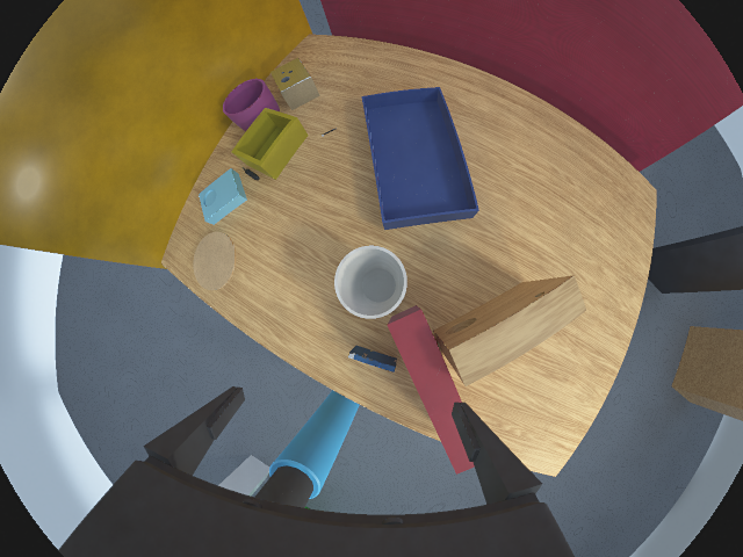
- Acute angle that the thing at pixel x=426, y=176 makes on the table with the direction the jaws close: 80°
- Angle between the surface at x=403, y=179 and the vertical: 90°
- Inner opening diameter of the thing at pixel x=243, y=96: 0.076 m
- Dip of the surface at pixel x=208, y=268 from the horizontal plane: 0°
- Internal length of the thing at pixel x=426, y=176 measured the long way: 0.204 m
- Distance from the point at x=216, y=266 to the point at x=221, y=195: 0.114 m
